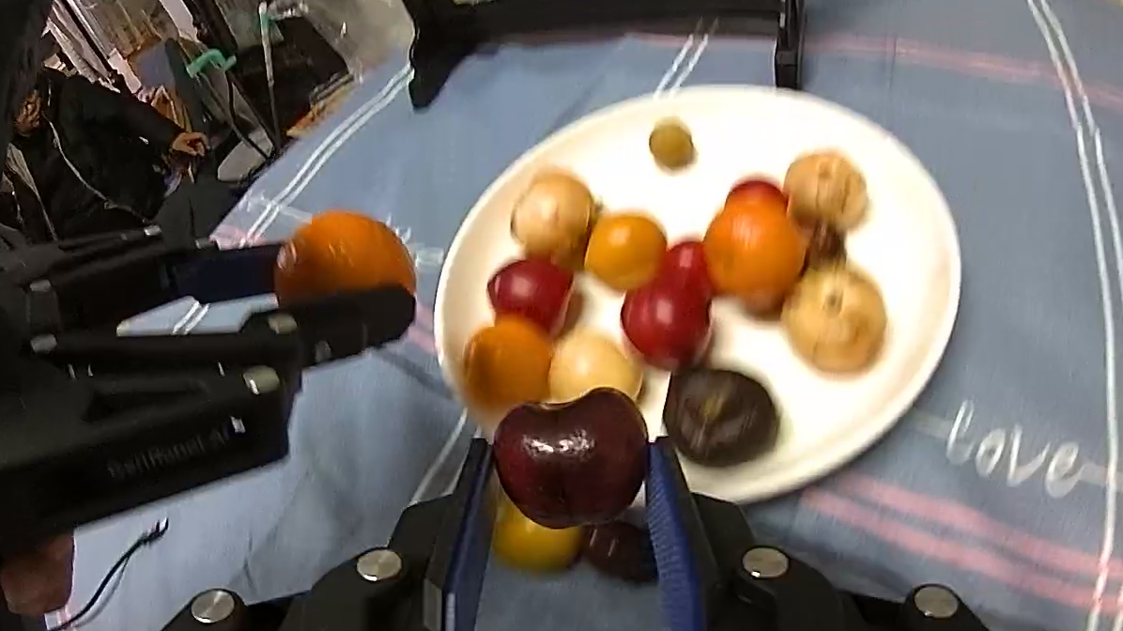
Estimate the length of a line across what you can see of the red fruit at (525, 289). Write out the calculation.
Real size ~ 3.8 cm
Edge pixels: (493, 277), (568, 305)
Apparent size = sqrt((568 - 493)**2 + (305 - 277)**2) = 80 px
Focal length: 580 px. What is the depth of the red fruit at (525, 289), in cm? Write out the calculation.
Depth = focal length * real size / apparent size = 580 * 3.8 / 80 = 27.6 cm
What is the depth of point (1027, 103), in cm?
27.3
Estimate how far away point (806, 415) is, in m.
0.220
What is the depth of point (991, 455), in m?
0.184
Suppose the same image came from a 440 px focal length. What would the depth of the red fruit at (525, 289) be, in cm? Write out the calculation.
Depth = focal length * real size / apparent size = 440 * 3.8 / 80 = 20.9 cm
